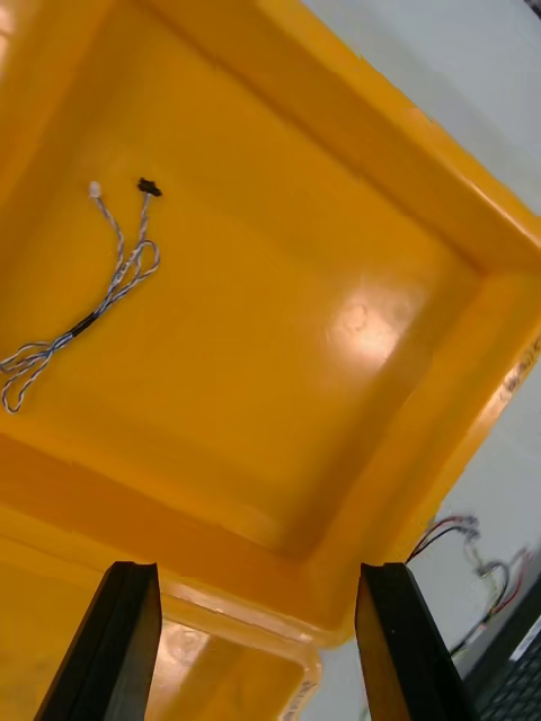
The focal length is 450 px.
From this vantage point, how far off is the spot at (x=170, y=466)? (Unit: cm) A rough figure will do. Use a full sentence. The spot at (x=170, y=466) appears at a camera distance of 31 cm.
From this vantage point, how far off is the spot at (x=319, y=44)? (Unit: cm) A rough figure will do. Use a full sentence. The spot at (x=319, y=44) appears at a camera distance of 21 cm.
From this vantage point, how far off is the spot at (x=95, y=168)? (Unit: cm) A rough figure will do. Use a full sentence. The spot at (x=95, y=168) appears at a camera distance of 26 cm.
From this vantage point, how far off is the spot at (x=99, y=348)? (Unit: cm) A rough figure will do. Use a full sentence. The spot at (x=99, y=348) appears at a camera distance of 28 cm.
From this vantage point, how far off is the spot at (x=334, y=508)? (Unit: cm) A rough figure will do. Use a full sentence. The spot at (x=334, y=508) appears at a camera distance of 35 cm.
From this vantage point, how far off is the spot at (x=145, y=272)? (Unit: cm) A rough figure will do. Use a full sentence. The spot at (x=145, y=272) appears at a camera distance of 28 cm.
